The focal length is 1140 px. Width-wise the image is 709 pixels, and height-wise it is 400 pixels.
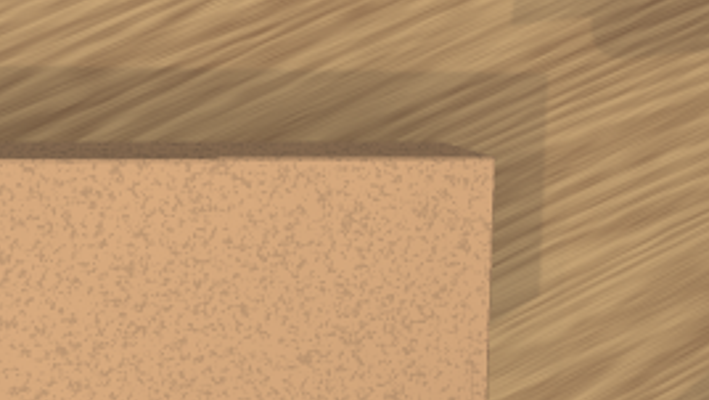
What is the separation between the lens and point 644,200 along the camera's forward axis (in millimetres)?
332

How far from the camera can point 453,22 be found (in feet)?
1.01

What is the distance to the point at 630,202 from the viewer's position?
0.33 metres

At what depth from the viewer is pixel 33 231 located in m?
0.25

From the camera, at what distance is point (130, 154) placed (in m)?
0.26

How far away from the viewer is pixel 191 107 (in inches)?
11.45

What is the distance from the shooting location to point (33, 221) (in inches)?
9.68
